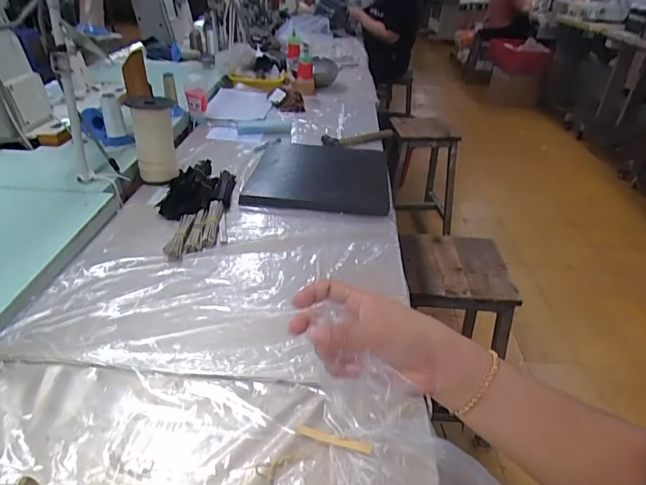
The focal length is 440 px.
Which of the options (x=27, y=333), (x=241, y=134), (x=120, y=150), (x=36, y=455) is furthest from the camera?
(x=241, y=134)

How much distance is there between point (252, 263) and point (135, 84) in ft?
1.845

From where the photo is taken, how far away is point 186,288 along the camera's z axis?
2.151 feet

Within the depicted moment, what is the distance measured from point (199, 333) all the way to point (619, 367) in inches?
58.82

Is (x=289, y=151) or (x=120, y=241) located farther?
(x=289, y=151)

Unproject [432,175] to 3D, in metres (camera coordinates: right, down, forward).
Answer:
(0.545, -0.334, 2.218)

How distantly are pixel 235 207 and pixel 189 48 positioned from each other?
43.57 inches

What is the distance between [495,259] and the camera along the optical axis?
1.222 m

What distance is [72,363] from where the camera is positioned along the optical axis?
52.3cm

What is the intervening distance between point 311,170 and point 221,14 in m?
0.987

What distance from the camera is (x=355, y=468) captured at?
0.439 m

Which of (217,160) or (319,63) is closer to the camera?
(217,160)

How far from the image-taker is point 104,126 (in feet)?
3.409

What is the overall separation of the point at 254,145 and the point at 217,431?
2.675 ft

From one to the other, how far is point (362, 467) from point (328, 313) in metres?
0.174

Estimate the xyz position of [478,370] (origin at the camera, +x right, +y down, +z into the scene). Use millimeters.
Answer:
(119, 98, 342)

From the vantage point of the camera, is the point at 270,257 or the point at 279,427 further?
the point at 270,257

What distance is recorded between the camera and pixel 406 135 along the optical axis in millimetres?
1939

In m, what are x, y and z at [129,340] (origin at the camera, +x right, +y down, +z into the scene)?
(-0.242, 0.123, 0.557)

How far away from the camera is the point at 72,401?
0.485m

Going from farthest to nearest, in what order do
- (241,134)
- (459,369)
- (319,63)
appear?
(319,63) → (241,134) → (459,369)

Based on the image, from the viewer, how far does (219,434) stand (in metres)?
0.465

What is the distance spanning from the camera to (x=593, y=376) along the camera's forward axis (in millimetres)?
1476
